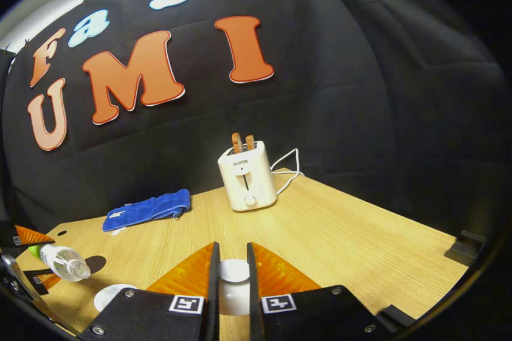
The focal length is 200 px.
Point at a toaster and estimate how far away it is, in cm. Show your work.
Location: (248, 183)
Edge pixels: (222, 178), (268, 165)
Apparent size = √((268 - 222)² + (178 - 165)²) = 48 px
Physical size ≈ 11.2 cm
Distance from the camera = focal length × physical size / apparent size = 200 × 11.2 / 48 = 46.7 cm
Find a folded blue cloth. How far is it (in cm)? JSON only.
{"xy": [148, 210], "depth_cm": 57.0}
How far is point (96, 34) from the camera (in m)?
0.503
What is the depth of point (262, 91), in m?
0.618
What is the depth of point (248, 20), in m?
0.545
